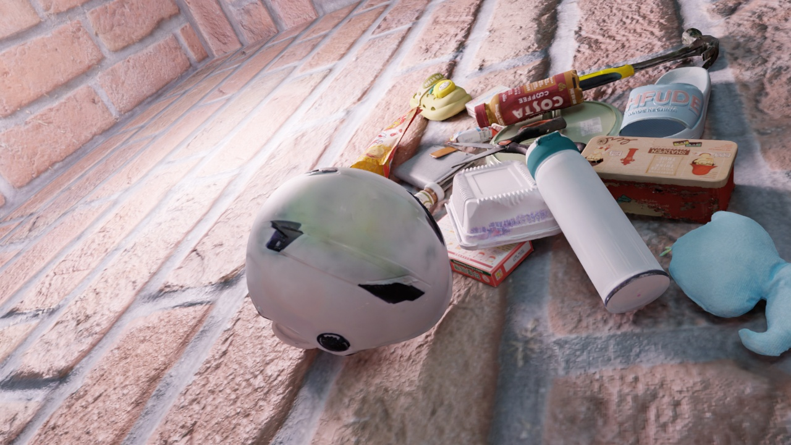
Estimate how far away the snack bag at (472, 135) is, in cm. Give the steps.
Opposite edges: (447, 143), (503, 127)
Actual size ≈ 10.5 cm
Size in the image = √((503 − 447)² + (143 − 127)²) = 58 px
Focal length ≈ 570 px
Distance = focal length × actual size ÷ size in the image = 570 × 10.5 ÷ 58 = 103.2 cm
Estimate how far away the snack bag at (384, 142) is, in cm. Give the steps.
Opposite edges: (418, 107), (364, 169)
Actual size ≈ 15.7 cm
Size in the image = √((418 − 364)² + (169 − 107)²) = 82 px
Distance = focal length × actual size ÷ size in the image = 570 × 15.7 ÷ 82 = 109.1 cm
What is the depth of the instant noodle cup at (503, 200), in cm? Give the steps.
Opposite edges: (447, 214), (541, 196)
Actual size ≈ 12.8 cm
Size in the image = √((541 − 447)² + (214 − 196)²) = 96 px
Distance = focal length × actual size ÷ size in the image = 570 × 12.8 ÷ 96 = 76.0 cm
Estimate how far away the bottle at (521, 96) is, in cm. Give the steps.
Opposite edges: (471, 115), (579, 82)
Actual size ≈ 18.9 cm
Size in the image = √((579 − 471)² + (115 − 82)²) = 113 px
Distance = focal length × actual size ÷ size in the image = 570 × 18.9 ÷ 113 = 95.3 cm
